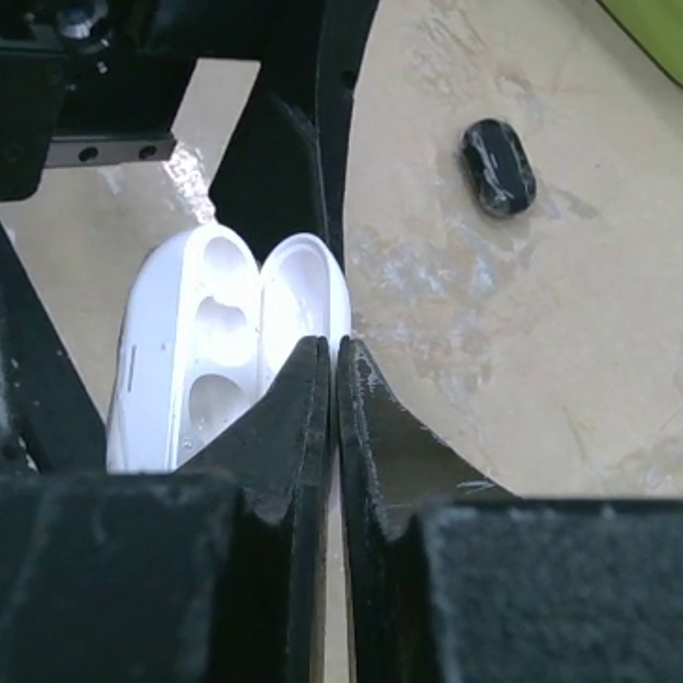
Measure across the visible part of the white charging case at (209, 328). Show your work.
Physical size ≈ 5.4 cm
Opposite edges: (114, 392), (328, 249)
Apparent size = sqrt((328 - 114)^2 + (392 - 249)^2) = 257 px
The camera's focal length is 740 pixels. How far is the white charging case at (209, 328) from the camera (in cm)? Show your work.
Distance = focal length * physical size / apparent size = 740 * 5.4 / 257 = 15.5 cm
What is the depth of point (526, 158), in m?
0.478
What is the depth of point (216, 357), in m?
0.153
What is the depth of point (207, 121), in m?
0.475
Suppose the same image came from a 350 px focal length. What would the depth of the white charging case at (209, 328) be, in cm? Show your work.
Distance = focal length * physical size / apparent size = 350 * 5.4 / 257 = 7.4 cm
